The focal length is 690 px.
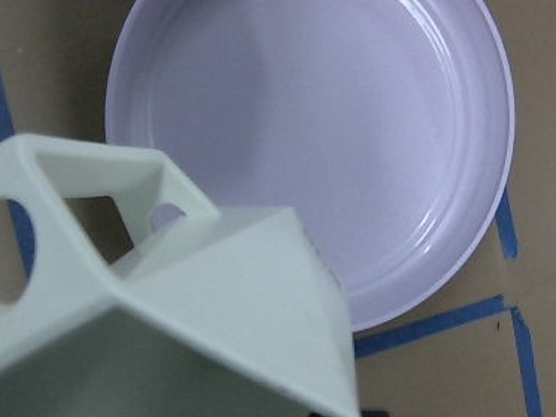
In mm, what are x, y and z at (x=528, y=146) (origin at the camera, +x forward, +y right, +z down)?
(375, 138, -34)

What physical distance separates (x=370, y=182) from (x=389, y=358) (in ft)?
0.311

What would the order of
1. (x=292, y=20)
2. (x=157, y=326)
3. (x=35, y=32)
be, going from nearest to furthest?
(x=157, y=326)
(x=35, y=32)
(x=292, y=20)

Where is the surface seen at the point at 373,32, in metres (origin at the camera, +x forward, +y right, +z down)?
(0.337, 0.047, -0.087)

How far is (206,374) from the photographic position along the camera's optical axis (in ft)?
0.703

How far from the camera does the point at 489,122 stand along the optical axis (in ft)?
1.140

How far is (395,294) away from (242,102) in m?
0.120

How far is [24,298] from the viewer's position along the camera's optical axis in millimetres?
145

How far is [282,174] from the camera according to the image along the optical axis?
33.1 centimetres

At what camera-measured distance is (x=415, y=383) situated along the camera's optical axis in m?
0.369

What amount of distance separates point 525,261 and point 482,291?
0.031 m

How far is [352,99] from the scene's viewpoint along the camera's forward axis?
338 mm

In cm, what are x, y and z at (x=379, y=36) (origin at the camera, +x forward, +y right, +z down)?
(33.8, 5.0, -8.5)

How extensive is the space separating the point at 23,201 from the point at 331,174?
198mm

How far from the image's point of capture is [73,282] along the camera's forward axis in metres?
0.141

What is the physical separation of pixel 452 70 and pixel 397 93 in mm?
31

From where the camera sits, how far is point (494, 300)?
37.8cm

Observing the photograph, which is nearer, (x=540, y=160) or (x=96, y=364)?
(x=96, y=364)

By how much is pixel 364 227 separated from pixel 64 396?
196 mm

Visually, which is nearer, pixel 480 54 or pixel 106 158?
pixel 106 158

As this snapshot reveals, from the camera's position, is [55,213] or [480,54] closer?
[55,213]

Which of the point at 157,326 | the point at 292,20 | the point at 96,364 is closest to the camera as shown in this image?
the point at 157,326

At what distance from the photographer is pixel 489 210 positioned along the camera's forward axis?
339 millimetres
